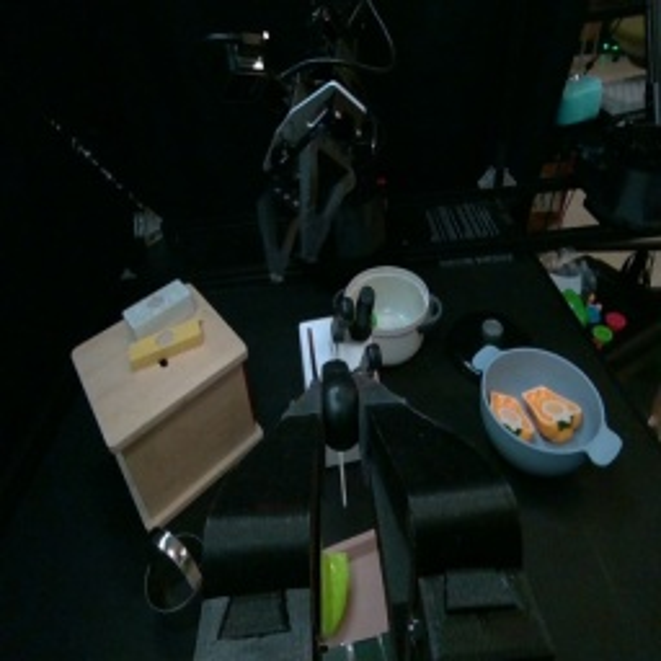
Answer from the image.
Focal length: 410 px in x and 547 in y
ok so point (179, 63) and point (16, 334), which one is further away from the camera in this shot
Point (179, 63), by depth.

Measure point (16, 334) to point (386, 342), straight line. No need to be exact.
Somewhere around 19in.

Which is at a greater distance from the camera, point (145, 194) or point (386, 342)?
I'd go with point (145, 194).

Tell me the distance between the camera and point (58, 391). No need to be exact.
Maybe 22in.

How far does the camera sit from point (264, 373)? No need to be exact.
The camera is 23in from point (264, 373).

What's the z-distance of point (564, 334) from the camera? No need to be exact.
23in.

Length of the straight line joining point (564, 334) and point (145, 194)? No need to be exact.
Close to 32in.

